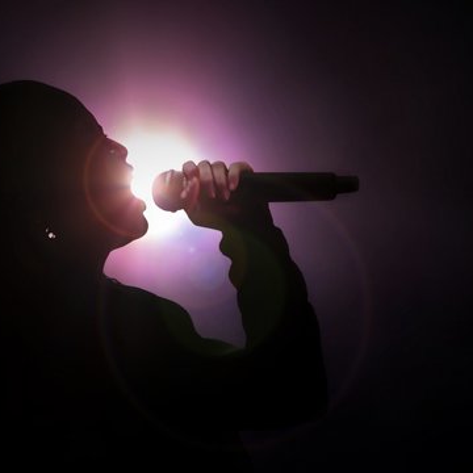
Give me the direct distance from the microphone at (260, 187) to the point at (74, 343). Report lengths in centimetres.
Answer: It comes to 28.9 centimetres.
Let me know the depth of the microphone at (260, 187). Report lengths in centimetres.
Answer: Roughly 55.3 centimetres.
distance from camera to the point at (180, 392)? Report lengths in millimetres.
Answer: Looks like 530 millimetres.
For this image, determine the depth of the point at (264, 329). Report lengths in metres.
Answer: The camera is 0.531 metres from the point at (264, 329).
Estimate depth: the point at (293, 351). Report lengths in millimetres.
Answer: 522 millimetres or so.
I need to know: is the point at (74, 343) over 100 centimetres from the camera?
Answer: No.
